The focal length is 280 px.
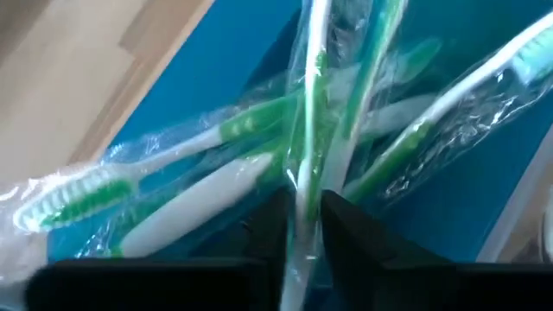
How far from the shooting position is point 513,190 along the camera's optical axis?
0.10 metres

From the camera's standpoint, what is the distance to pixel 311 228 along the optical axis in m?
0.10

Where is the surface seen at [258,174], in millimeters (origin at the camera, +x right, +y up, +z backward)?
(-7, -6, -105)

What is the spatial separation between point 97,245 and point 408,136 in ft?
0.38

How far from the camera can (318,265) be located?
109 mm

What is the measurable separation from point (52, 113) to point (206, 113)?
11.5 centimetres

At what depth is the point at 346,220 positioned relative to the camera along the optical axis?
0.08 metres

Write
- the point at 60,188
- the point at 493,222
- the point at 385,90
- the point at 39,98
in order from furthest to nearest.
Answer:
1. the point at 39,98
2. the point at 385,90
3. the point at 493,222
4. the point at 60,188

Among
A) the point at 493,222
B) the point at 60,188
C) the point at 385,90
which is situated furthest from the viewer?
the point at 385,90

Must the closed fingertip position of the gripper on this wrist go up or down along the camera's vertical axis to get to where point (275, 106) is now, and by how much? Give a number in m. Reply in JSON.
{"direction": "up", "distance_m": 0.038}

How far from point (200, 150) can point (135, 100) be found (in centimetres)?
8.8

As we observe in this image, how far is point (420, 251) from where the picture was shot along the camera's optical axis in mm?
61

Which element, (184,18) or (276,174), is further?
(184,18)

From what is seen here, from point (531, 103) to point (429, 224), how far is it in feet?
0.20

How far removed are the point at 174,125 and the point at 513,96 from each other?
0.12 metres

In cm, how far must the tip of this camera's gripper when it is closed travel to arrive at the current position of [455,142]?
6.7

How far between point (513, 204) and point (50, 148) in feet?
0.72

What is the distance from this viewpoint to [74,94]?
0.16 meters

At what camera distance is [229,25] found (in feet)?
0.35

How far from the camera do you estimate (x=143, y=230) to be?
8.9cm

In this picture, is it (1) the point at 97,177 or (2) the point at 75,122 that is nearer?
(1) the point at 97,177

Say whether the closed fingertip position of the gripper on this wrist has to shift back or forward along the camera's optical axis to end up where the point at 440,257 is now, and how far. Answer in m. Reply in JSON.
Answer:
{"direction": "back", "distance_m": 0.050}

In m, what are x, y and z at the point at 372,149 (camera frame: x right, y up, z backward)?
(0.040, 0.003, -0.118)

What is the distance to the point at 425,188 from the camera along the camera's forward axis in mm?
116

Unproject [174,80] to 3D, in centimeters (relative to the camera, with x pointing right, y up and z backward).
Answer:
(-3.5, 2.6, -9.5)

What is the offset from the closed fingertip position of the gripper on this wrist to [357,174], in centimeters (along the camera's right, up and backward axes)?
(2.2, 1.2, -0.6)

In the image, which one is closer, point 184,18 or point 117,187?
point 117,187
